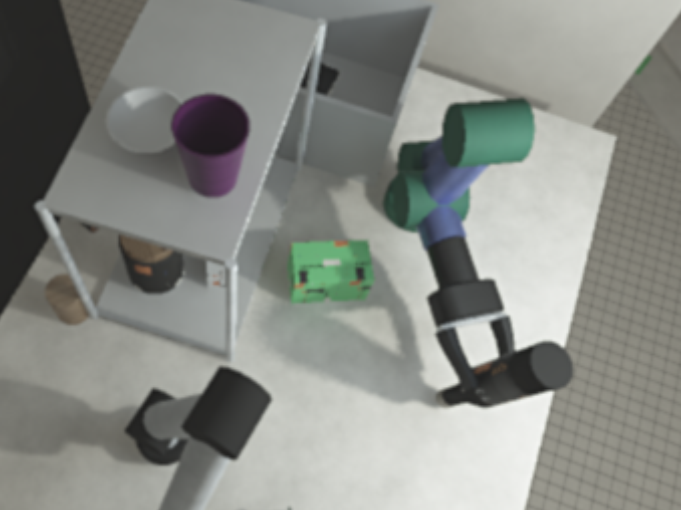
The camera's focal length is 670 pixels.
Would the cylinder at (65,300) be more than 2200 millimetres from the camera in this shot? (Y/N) N.
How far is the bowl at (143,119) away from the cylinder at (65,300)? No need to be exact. It comes to 313 millimetres.
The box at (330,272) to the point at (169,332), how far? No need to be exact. Roughly 261 millimetres.
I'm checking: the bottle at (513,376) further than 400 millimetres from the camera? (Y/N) Y.
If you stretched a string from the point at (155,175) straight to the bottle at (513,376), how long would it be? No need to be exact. Estimated: 490 millimetres.
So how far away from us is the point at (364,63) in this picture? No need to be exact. Its depth is about 1312 millimetres.
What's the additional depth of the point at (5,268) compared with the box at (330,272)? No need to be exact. The point at (5,268) is farther by 629 millimetres.
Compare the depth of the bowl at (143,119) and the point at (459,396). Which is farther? The point at (459,396) is deeper.
